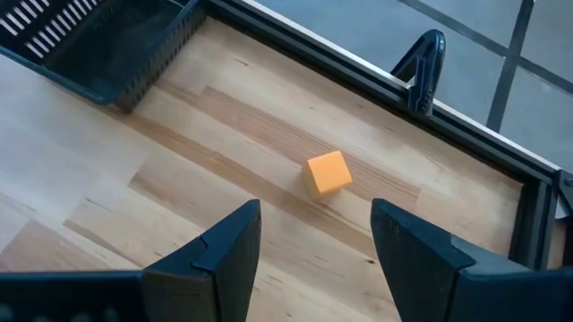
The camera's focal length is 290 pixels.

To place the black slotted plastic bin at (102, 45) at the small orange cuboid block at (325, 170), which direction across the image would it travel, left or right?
right
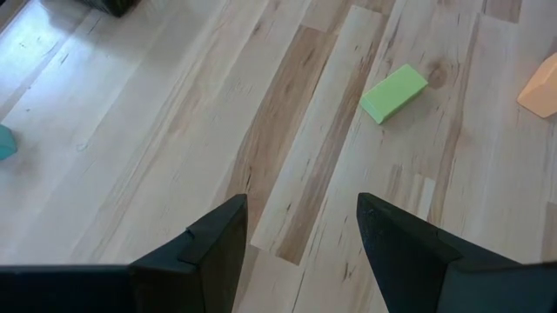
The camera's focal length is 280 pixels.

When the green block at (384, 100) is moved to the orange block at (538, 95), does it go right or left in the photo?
right
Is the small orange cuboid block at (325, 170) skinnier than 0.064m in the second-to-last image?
yes
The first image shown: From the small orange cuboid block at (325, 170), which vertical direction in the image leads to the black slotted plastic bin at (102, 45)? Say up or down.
up
